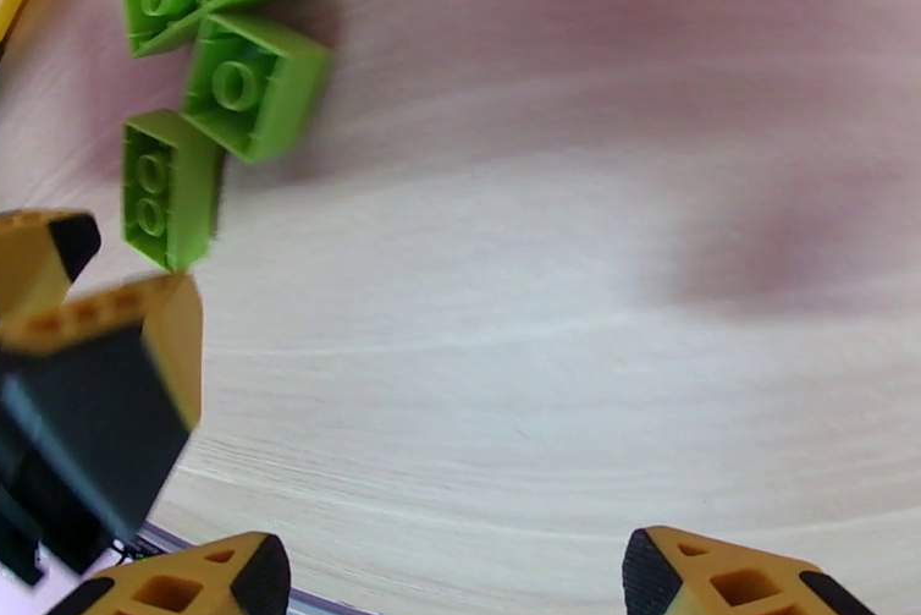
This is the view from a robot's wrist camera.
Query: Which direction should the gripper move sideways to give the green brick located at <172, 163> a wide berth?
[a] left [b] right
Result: [b]
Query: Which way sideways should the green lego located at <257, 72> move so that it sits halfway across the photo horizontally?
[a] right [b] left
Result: [a]
